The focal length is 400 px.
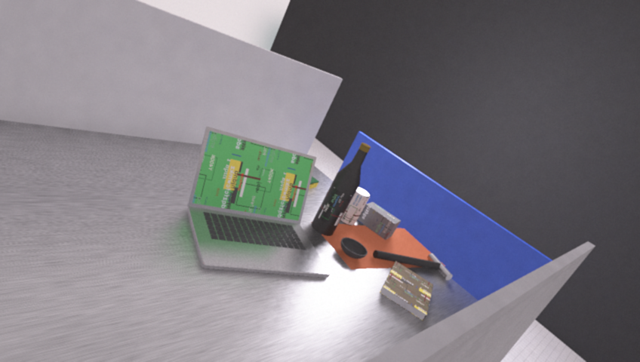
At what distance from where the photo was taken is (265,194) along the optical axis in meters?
1.103

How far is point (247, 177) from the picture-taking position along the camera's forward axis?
106.7cm

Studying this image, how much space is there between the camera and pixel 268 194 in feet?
3.636

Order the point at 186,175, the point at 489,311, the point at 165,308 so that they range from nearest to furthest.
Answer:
the point at 489,311 < the point at 165,308 < the point at 186,175

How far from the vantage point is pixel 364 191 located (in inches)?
53.46

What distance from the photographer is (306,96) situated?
1620 millimetres

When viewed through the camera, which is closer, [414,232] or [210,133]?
[210,133]

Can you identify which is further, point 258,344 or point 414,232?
point 414,232

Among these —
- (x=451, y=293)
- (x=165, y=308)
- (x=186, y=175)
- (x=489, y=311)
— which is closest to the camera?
(x=489, y=311)

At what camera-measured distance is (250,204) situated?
3.552 feet

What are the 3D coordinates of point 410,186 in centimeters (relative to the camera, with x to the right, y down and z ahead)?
(41.8, 2.6, 181.6)

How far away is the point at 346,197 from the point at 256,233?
0.296 metres

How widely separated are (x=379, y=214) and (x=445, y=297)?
1.140 feet

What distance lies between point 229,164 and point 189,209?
0.504 feet

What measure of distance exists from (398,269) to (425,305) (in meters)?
0.145

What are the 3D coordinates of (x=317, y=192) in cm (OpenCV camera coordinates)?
(-1.0, 4.4, 150.0)

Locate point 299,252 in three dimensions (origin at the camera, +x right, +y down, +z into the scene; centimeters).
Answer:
(-5.4, 18.6, 103.4)

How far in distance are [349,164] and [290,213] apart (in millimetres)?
223

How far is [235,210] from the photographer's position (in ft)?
3.490

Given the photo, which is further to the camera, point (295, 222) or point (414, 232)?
point (414, 232)

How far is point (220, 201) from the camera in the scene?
1.036 meters

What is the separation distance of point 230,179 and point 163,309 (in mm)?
424

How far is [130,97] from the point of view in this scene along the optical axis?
3.817 feet
